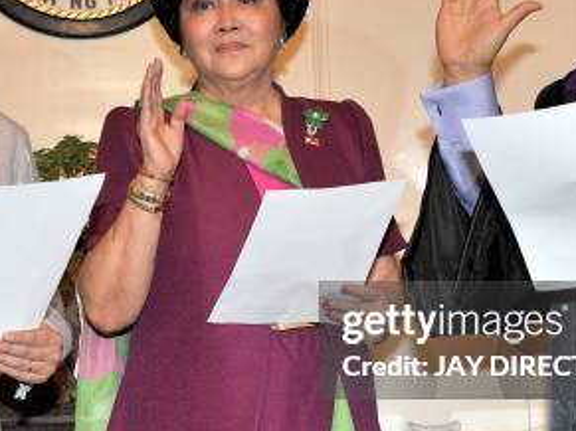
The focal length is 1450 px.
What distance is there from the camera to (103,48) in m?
3.59

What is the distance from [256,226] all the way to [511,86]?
191 cm

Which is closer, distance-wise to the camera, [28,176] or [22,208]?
[22,208]

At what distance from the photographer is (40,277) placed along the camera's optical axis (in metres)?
2.02

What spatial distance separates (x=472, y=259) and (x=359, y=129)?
29 cm

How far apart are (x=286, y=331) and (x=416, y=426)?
1239 mm

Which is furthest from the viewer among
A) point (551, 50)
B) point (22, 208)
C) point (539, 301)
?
point (551, 50)

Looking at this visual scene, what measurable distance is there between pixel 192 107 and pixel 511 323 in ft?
2.03

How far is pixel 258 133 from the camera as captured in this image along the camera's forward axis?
2.29m

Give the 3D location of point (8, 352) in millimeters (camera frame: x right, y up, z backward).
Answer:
(-403, -199, -2078)

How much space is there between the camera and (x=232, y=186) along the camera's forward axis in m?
2.23

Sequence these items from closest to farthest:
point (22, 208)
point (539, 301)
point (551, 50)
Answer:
point (22, 208)
point (539, 301)
point (551, 50)

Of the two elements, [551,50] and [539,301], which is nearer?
[539,301]

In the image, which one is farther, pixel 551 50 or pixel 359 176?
pixel 551 50

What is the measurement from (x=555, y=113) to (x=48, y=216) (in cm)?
68

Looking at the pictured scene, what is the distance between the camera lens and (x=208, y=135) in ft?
7.42

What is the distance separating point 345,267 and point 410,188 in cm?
155

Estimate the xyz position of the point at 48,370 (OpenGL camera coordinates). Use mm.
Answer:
(-360, -234, -2164)

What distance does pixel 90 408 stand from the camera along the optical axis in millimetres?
2268

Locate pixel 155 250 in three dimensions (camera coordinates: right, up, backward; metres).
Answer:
(-0.20, -0.05, -2.16)

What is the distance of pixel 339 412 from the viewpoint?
222 cm

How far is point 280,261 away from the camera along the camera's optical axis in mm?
2038

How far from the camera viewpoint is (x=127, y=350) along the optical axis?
2.28m
